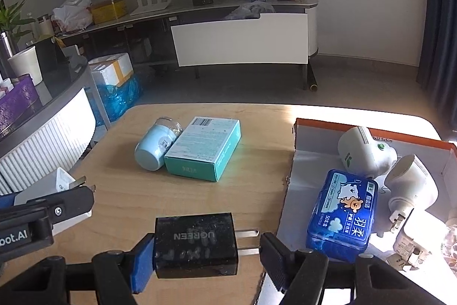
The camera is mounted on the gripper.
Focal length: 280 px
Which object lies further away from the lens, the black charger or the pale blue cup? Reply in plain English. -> the pale blue cup
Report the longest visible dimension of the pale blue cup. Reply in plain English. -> 7.6cm or so.
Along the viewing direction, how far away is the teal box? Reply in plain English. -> Its depth is about 33.3cm.
